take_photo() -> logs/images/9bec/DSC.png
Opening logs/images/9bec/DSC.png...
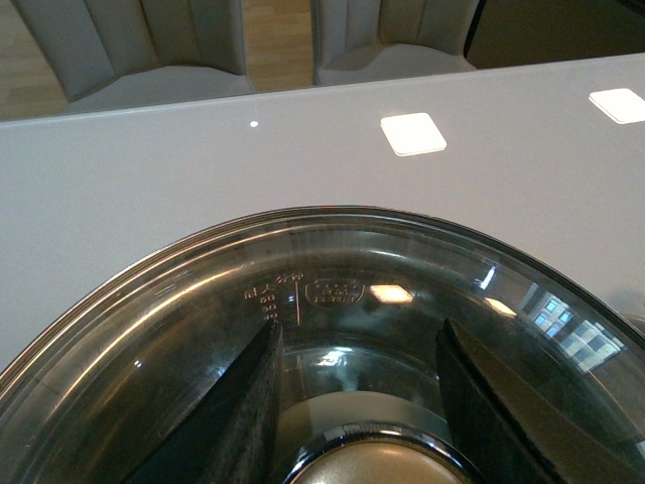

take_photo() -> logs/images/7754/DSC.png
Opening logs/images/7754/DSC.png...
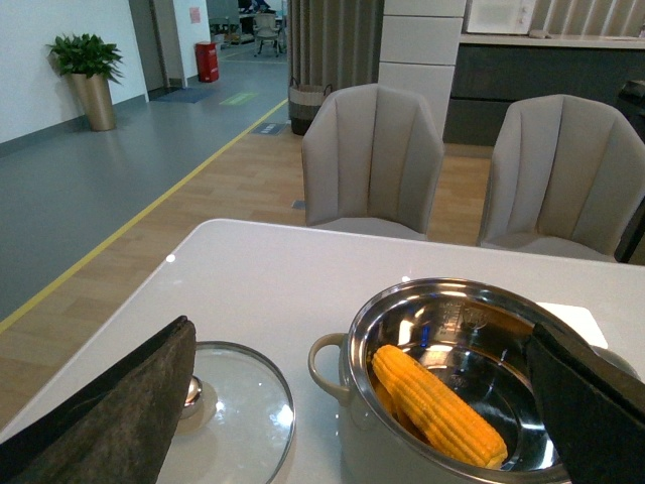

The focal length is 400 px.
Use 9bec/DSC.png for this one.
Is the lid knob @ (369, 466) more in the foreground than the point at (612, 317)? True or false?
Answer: True
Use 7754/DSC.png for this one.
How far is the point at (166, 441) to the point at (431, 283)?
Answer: Approx. 0.403 m
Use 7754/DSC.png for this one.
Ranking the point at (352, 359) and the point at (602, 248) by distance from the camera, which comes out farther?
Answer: The point at (602, 248)
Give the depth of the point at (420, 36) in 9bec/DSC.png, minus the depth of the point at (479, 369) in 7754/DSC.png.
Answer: 0.698 m
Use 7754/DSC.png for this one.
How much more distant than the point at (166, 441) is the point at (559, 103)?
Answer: Approx. 1.195 m
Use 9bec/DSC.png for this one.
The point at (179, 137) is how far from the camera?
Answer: Approx. 0.436 m
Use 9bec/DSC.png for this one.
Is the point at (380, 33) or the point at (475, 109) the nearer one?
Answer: The point at (475, 109)
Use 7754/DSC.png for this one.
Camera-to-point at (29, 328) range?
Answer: Approx. 1.667 m
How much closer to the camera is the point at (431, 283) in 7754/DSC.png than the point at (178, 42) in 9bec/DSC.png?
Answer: 0.581 m
